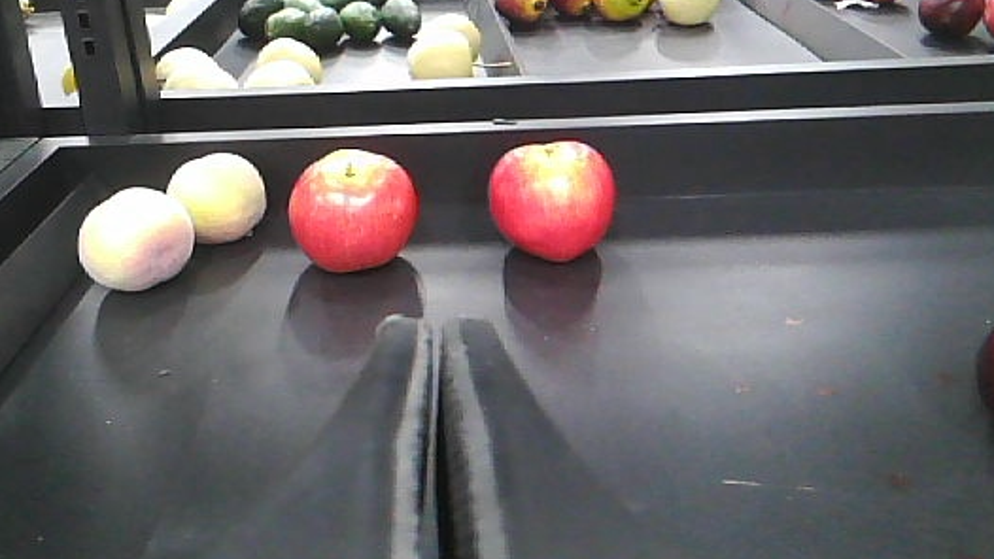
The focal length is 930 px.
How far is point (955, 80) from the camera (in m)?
0.883
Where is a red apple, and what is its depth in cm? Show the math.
Position in the image: (554, 187)
Opposite edges: (490, 201), (615, 201)
Span in the image = 615 - 490 = 125 px
Physical span: about 9.4 cm
Depth = focal length * physical span / span in the image = 930 * 9.4 / 125 = 69.9 cm
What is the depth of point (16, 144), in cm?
84.2
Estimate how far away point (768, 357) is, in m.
0.589
